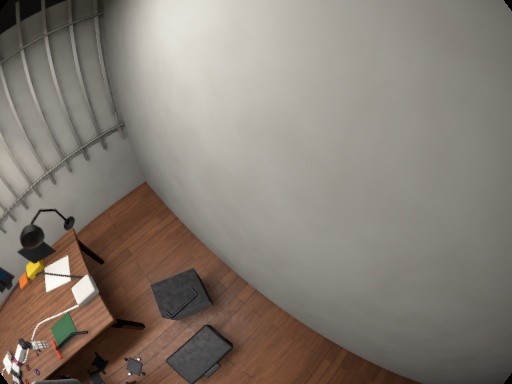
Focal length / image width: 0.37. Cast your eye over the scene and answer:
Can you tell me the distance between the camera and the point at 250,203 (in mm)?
960

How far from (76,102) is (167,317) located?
2.47m

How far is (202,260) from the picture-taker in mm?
2135

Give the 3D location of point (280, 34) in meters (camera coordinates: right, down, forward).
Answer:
(0.065, -0.420, 0.378)

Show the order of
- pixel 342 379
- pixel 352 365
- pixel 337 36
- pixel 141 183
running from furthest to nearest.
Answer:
pixel 141 183
pixel 352 365
pixel 342 379
pixel 337 36

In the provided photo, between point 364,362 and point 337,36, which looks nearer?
point 337,36

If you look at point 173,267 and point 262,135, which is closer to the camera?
point 262,135

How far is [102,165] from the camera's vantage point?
6.575ft

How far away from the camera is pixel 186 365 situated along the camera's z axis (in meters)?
1.14

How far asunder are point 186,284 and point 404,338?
181.5 centimetres

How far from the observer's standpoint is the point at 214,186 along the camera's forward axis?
1125 mm

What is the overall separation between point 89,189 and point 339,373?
13.143ft

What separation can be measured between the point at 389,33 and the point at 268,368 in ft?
8.11

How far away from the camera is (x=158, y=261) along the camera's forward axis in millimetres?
2032

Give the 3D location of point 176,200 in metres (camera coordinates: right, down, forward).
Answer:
(-0.886, 0.095, 1.978)

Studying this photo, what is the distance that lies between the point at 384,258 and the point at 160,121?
1.49 metres

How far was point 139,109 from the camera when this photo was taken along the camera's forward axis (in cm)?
131.8

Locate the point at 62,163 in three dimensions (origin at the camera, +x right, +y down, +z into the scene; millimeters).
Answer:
(-2403, -354, 1442)

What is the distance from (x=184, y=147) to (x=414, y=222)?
3.964 feet

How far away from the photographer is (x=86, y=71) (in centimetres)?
116.1

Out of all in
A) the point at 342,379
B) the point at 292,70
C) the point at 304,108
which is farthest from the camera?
the point at 342,379

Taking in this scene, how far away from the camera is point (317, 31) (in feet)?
1.05

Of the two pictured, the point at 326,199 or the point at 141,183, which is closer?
the point at 326,199
